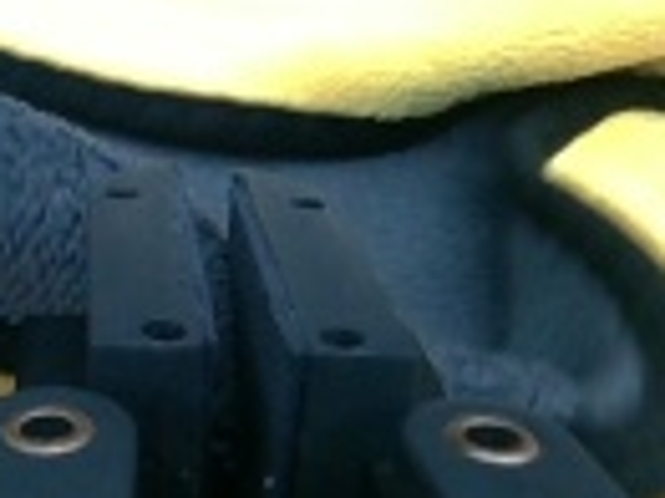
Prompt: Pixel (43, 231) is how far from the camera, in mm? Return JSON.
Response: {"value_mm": 116}

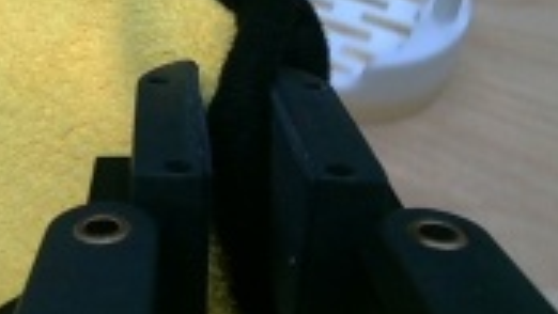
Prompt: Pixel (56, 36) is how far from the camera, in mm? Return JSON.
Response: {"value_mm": 125}

